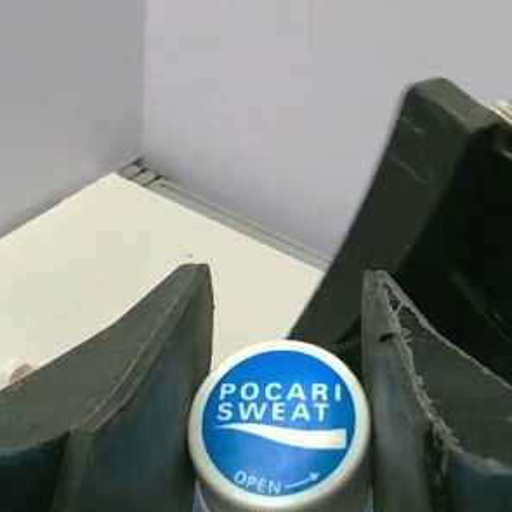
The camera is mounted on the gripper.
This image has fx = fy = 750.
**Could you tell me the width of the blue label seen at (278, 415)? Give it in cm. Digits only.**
2.4

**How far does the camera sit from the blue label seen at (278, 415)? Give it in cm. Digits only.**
11.9

